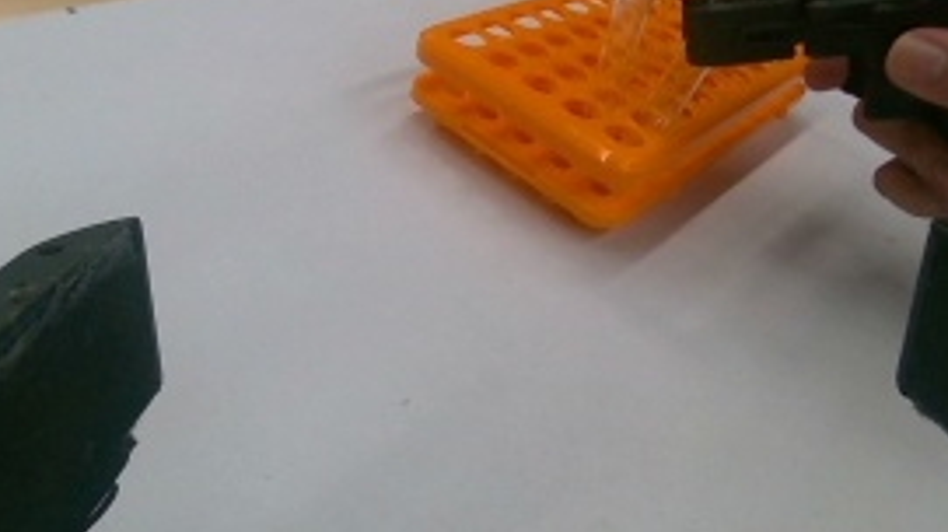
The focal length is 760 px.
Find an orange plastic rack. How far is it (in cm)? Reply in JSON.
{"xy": [585, 127], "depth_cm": 31.3}
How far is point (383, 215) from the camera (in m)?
0.321
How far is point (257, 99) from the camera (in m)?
0.365
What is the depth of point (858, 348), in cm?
32.0
